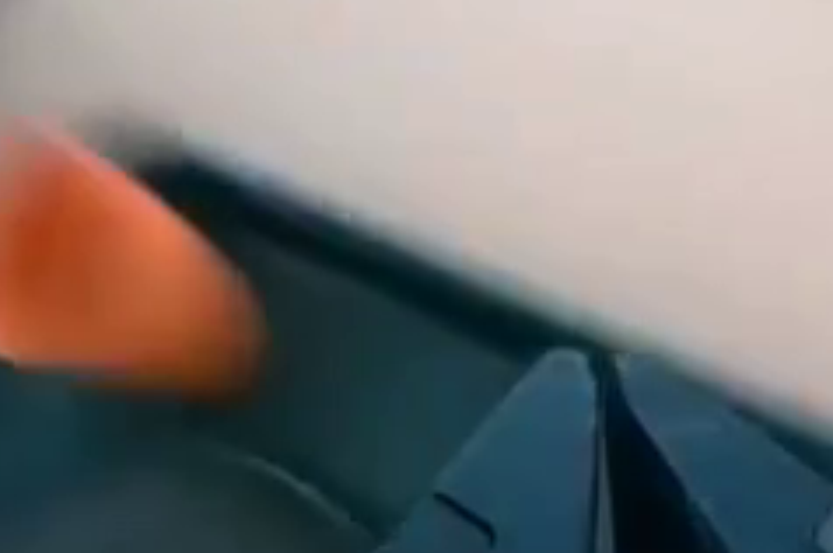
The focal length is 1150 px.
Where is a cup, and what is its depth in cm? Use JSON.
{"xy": [82, 264], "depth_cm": 40.6}
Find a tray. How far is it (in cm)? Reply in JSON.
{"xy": [274, 470], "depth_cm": 44.4}
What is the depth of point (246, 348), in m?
0.466
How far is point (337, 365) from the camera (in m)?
0.452
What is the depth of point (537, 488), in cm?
7.7
